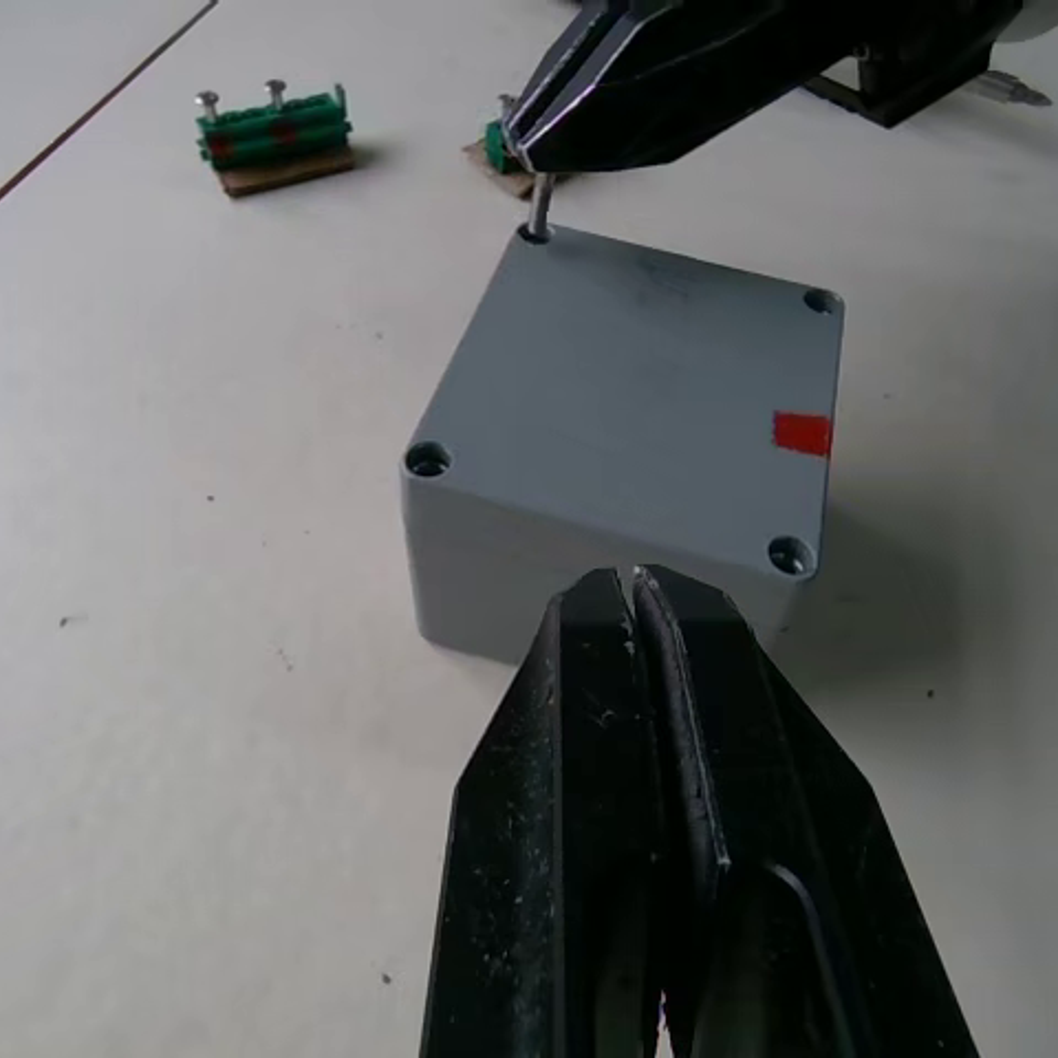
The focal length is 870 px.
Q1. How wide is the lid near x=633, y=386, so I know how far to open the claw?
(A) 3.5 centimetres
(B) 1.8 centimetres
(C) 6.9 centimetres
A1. C

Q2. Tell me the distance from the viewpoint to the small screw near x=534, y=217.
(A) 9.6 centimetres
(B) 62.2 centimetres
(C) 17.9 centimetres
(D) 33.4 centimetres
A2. C

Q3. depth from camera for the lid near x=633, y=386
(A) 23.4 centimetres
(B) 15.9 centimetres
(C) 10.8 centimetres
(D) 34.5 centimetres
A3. B

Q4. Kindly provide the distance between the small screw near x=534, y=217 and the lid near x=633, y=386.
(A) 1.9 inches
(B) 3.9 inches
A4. A

